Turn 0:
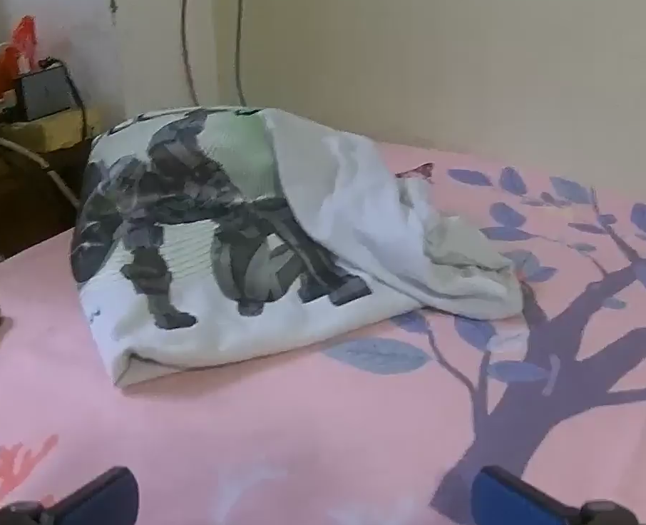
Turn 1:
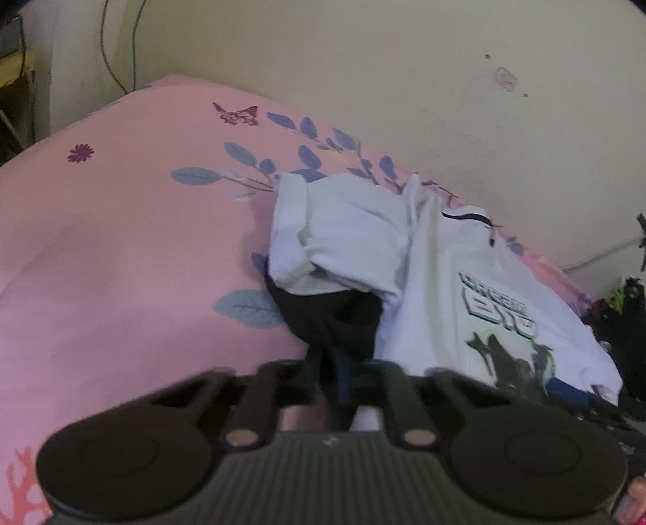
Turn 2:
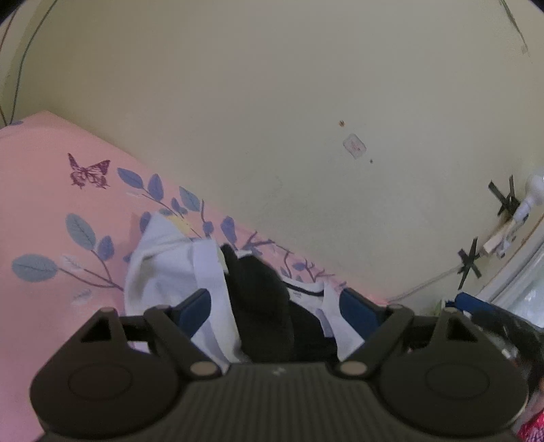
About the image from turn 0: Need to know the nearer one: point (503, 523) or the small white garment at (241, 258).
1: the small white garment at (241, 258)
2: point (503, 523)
2: point (503, 523)
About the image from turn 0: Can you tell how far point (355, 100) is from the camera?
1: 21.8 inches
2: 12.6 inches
1: 21.8 inches
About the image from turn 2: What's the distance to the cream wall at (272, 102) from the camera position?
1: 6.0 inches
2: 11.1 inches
2: 11.1 inches
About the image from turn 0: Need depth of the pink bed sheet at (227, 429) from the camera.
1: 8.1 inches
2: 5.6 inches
1: 8.1 inches
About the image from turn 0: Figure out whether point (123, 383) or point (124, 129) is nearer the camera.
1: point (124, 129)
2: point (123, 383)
2: point (123, 383)
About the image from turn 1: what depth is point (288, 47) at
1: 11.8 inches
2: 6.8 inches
1: 11.8 inches
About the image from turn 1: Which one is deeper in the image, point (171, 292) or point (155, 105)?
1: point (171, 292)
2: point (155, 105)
2: point (155, 105)
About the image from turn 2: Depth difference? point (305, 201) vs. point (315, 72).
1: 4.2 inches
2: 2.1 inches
1: 4.2 inches
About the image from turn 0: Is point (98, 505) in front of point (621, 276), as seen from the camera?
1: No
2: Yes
2: Yes
